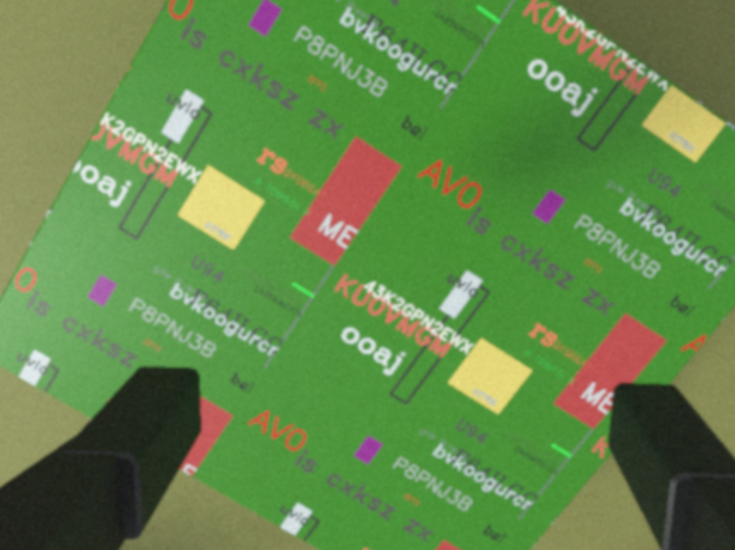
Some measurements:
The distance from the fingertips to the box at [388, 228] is 66 millimetres.
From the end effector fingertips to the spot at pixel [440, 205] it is 68 millimetres.
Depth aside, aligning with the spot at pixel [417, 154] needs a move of 2 millimetres right and 35 millimetres up.
